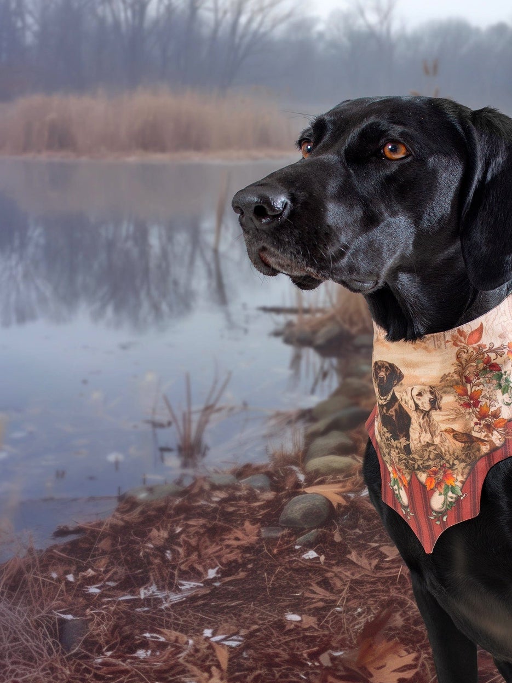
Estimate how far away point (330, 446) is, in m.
3.06
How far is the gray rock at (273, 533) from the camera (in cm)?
269.5
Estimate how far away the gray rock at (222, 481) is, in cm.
296.3
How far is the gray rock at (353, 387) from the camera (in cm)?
345.1
